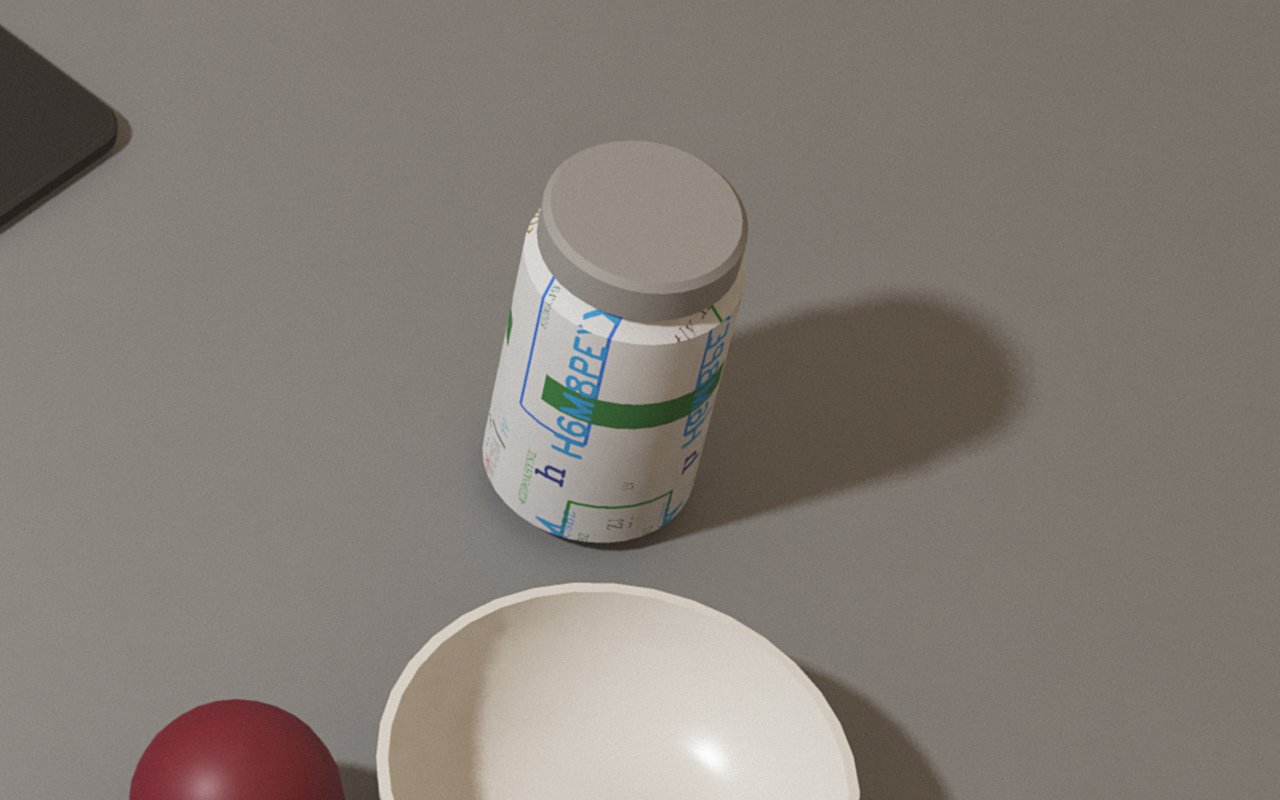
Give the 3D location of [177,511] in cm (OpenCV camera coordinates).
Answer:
(-13.1, 3.2, 136.4)

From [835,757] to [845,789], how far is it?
0.012 m

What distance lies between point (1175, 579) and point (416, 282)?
0.791 ft

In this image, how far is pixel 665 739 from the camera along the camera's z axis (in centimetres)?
132.8

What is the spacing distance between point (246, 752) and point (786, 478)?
0.230 meters

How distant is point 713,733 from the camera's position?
52.16 inches

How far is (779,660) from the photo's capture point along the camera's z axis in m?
1.310

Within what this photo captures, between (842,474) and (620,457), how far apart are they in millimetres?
94

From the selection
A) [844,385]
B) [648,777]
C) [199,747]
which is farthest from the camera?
[844,385]

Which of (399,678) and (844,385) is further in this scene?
(844,385)

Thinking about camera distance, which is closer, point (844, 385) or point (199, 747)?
point (199, 747)

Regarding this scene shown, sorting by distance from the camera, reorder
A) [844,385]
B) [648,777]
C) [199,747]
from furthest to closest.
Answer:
[844,385] → [648,777] → [199,747]

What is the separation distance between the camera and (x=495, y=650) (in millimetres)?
1315

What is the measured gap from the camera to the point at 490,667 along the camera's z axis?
1315 millimetres

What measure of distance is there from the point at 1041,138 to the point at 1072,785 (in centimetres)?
25.4

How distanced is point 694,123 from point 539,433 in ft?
0.603

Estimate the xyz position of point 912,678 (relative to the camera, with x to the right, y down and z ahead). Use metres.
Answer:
(0.077, 0.079, 1.367)

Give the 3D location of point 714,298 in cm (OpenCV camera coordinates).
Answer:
(2.0, -2.8, 131.2)

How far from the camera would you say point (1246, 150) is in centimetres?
153.0

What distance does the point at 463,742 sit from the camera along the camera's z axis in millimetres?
1311

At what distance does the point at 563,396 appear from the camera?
1332 millimetres

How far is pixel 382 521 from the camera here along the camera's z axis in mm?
1374
